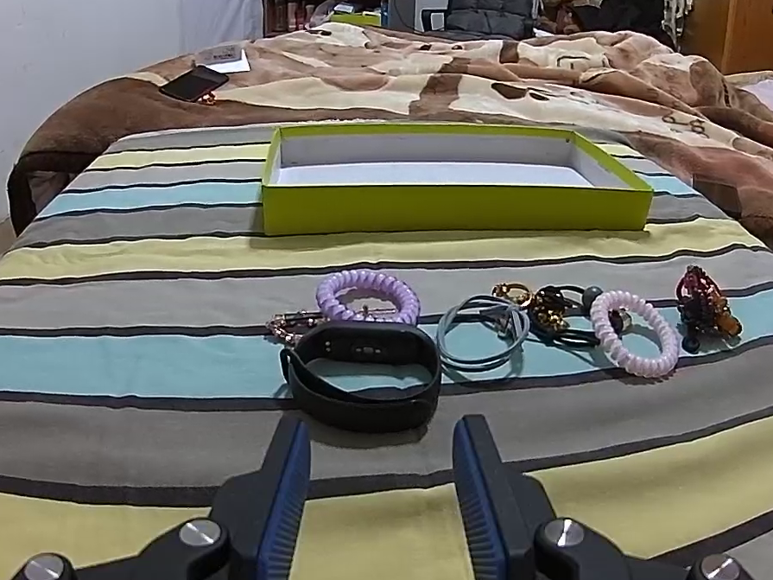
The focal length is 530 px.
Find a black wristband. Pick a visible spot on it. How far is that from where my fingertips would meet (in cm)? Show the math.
Where the fingertips would meet: pixel (377, 432), depth ~ 13.1 cm
Black wristband: pixel (350, 341), depth ~ 23.1 cm
Ahead = object depth - fingertip depth = 23.1 - 13.1 = 10.0 cm
Right of the fingertips ~ -1.2 cm
Down from the fingertips ~ -1.4 cm
Straight-line distance = sqrt(ahead**2 + right**2 + down**2) = sqrt(10.0**2 + (-1.2)**2 + (-1.4)**2) = 10.2 cm
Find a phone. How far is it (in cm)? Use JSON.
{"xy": [196, 84], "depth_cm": 95.2}
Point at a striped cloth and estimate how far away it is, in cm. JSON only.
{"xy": [105, 380], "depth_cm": 21.6}
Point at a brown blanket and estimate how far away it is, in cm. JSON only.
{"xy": [705, 127], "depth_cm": 92.3}
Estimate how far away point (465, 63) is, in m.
1.175
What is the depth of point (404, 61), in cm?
118.1
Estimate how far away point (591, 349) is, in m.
0.245
